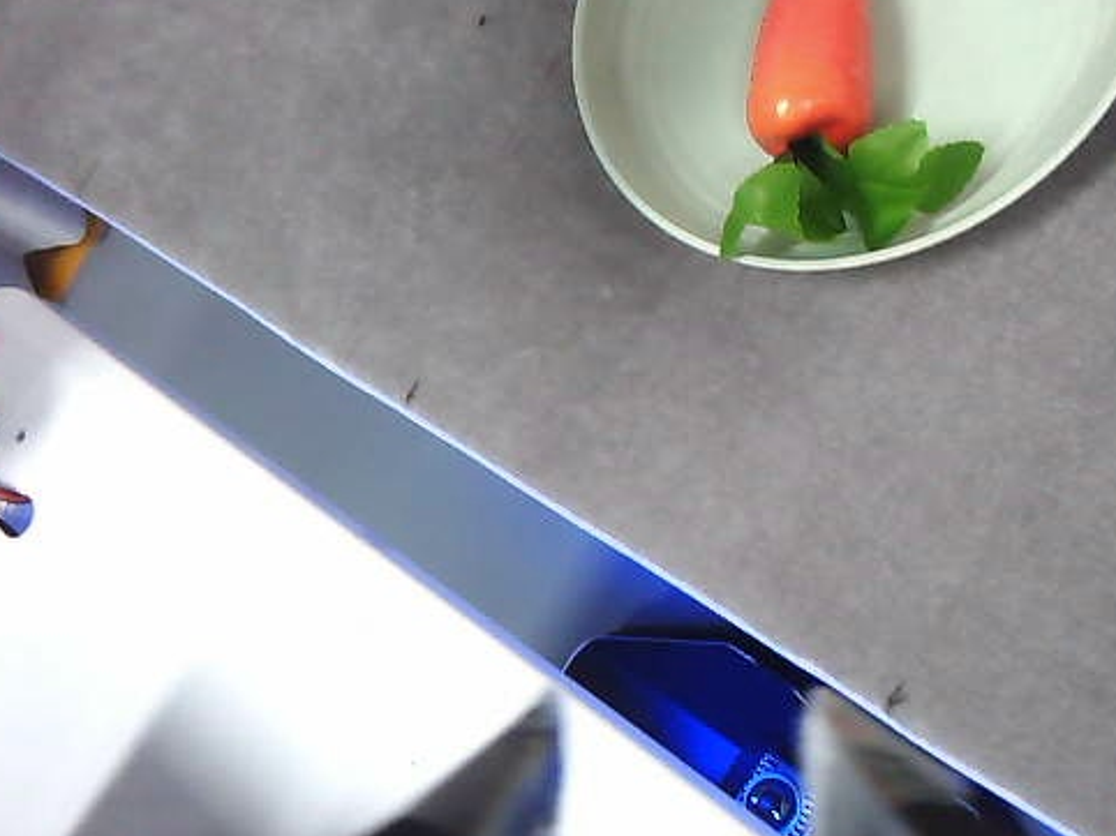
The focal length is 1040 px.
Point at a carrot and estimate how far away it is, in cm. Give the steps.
Location: (812, 63)
Edges: (754, 63), (869, 63)
Size in the image = 869 - 754 = 115 px
Physical size ≈ 3.7 cm
Distance = focal length · physical size / size in the image = 1040 · 3.7 / 115 = 33.5 cm
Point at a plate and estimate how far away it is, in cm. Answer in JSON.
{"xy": [1010, 61], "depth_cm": 34.8}
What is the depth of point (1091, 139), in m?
0.338
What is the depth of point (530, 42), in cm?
42.1
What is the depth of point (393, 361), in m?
0.413
